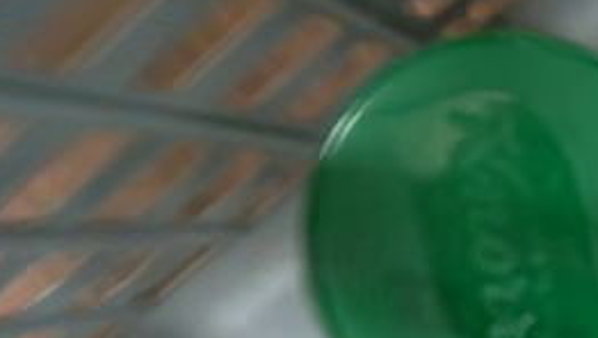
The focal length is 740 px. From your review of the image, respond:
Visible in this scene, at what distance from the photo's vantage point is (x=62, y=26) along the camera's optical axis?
107 millimetres

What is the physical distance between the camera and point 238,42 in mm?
131

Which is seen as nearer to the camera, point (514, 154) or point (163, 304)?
point (514, 154)

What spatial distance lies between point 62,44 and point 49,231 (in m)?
0.055

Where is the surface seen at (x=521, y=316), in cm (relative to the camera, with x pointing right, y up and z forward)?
(3.4, -2.3, 11.0)

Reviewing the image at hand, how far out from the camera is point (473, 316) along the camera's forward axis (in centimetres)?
11.3

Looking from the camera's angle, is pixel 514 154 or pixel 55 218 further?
pixel 55 218

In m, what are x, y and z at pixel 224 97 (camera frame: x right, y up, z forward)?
(-0.013, 0.013, 0.144)

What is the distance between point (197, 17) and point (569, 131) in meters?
0.059

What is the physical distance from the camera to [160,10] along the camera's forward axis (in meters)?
0.113

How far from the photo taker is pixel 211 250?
0.209 meters

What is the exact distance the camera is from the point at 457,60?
0.112 metres

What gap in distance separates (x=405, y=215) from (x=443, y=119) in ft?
0.054

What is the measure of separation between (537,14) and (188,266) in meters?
0.114

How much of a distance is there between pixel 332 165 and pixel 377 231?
0.013 meters

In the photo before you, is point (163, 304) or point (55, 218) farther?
point (163, 304)

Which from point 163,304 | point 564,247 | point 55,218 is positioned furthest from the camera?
point 163,304

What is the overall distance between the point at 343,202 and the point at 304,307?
10.4 cm

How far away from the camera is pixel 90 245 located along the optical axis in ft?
0.557

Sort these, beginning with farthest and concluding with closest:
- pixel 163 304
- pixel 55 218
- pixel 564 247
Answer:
pixel 163 304 > pixel 55 218 > pixel 564 247

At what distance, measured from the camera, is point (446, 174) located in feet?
0.376

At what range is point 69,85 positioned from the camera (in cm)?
11.9

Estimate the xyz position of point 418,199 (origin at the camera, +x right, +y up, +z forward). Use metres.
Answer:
(0.019, -0.005, 0.117)
